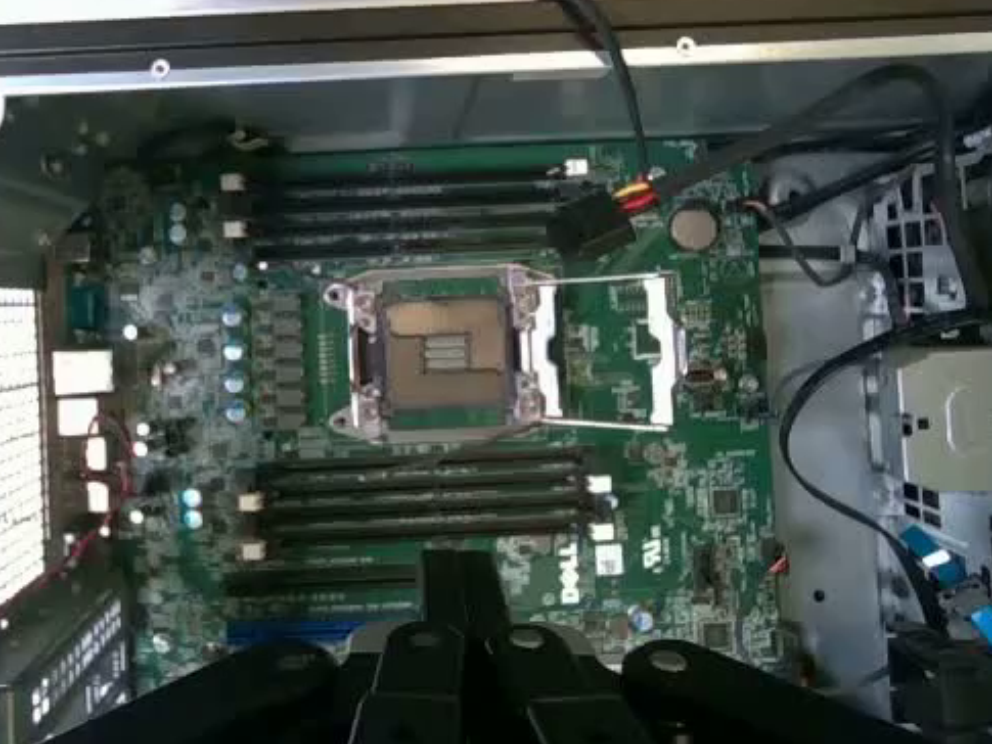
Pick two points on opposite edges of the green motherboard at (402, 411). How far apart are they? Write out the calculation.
Real size ≈ 28.3 cm
Endpoints: (126, 423), (764, 396)
Size in pixels = √((764 - 126)² + (423 - 396)²) = 639 px
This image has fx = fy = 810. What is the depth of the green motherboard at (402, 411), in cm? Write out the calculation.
Depth = focal length · real size / size in pixels = 810 · 28.3 / 639 = 35.9 cm
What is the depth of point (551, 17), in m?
0.212
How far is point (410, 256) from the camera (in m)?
0.361
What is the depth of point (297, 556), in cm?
35.5
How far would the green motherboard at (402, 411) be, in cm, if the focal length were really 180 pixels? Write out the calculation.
Depth = focal length · real size / size in pixels = 180 · 28.3 / 639 = 8.0 cm
